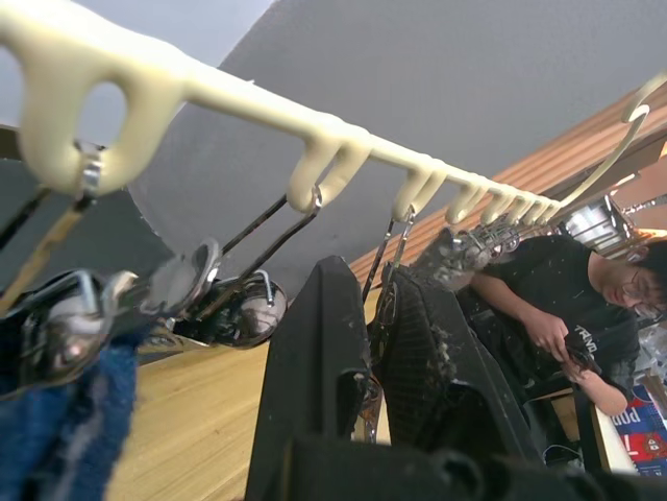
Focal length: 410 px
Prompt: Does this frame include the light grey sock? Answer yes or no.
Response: no

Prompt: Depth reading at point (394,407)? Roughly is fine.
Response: It's 7 cm away.

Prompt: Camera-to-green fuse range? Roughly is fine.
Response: I can't spot any green fuse.

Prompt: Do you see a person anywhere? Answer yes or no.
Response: yes

